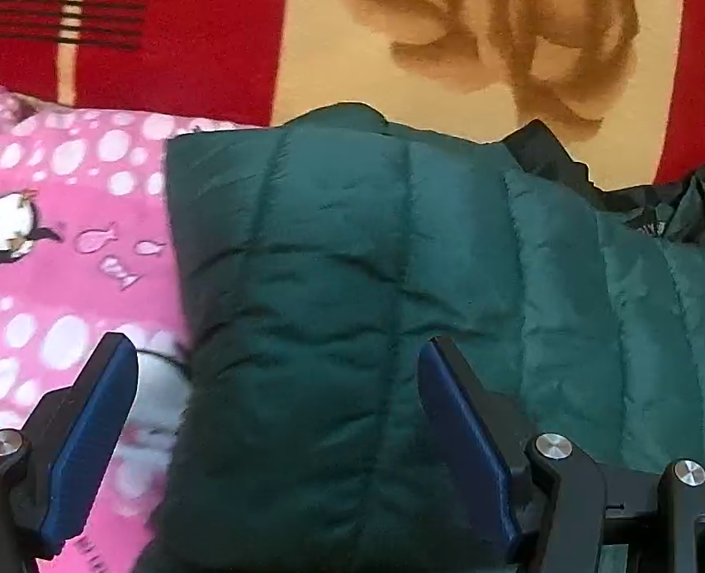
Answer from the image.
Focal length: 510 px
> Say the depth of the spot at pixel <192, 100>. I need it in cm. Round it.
27 centimetres or so.
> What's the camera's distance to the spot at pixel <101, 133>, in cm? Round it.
About 24 centimetres from the camera.
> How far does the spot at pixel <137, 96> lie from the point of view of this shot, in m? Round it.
0.27 metres, roughly.
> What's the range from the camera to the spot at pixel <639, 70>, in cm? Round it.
27 centimetres, roughly.
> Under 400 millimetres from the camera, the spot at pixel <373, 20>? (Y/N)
Y
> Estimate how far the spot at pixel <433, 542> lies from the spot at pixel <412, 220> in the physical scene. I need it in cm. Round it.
Around 11 centimetres, point to point.
